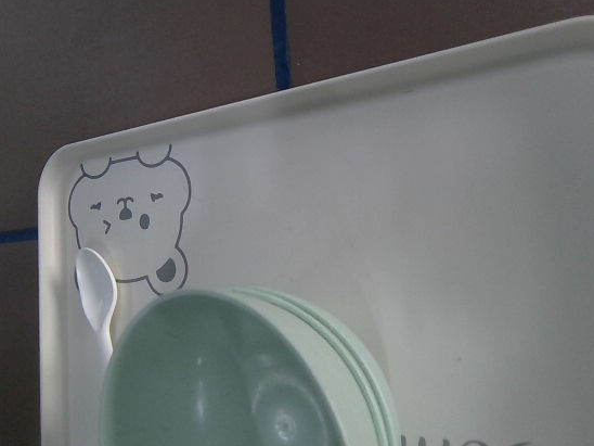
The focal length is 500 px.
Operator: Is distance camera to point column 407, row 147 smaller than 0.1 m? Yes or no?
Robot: No.
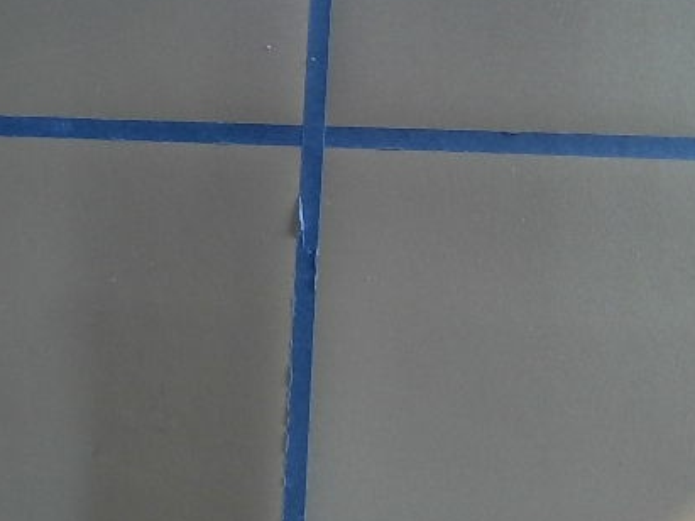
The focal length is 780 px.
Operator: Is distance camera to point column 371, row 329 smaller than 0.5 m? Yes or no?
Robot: Yes.
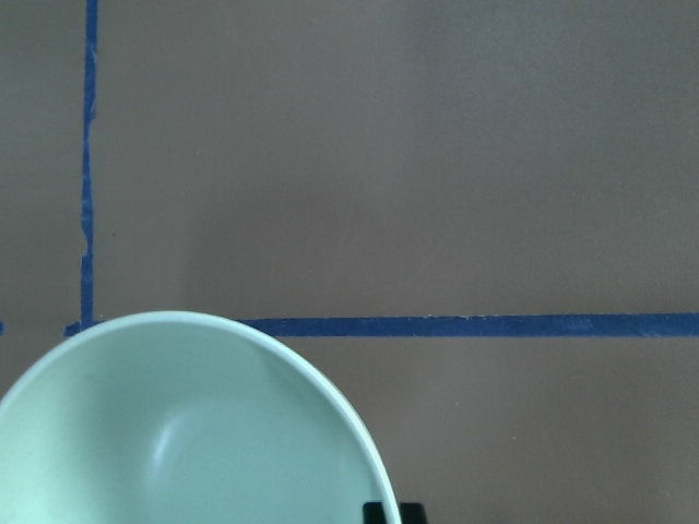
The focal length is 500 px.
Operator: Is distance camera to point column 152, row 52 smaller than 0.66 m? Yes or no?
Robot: Yes.
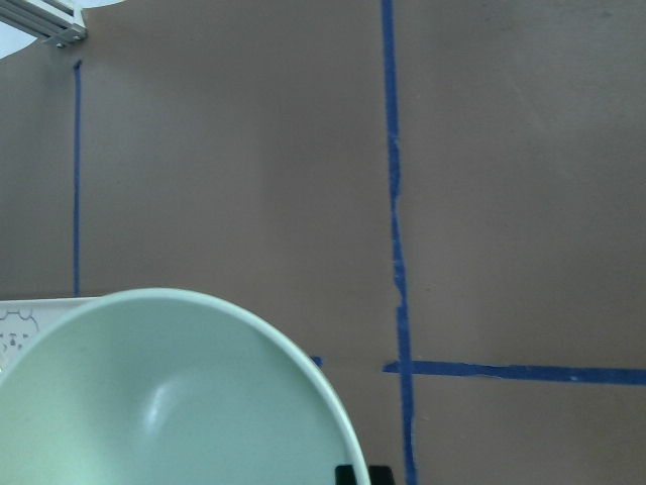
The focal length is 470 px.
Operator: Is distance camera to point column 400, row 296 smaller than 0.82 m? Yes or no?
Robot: Yes.
